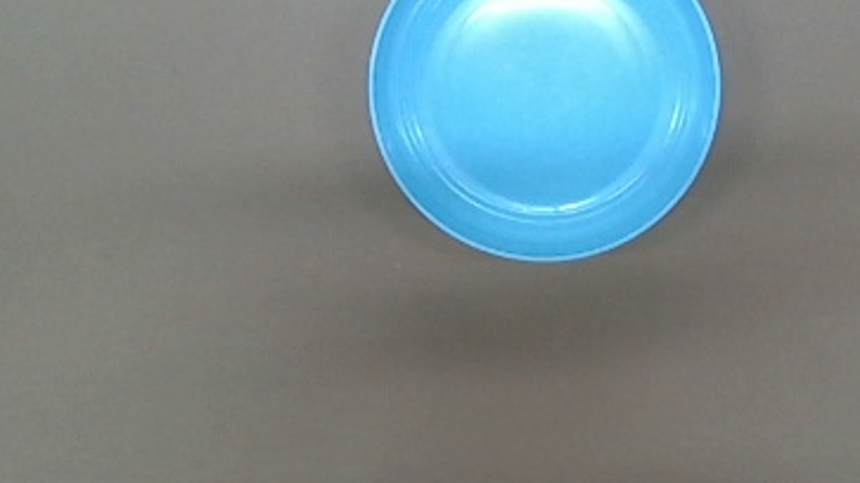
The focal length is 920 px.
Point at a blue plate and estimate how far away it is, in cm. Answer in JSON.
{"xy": [546, 84], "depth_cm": 53.8}
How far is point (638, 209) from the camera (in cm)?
54.2
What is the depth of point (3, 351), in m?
0.58
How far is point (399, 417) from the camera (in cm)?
58.4
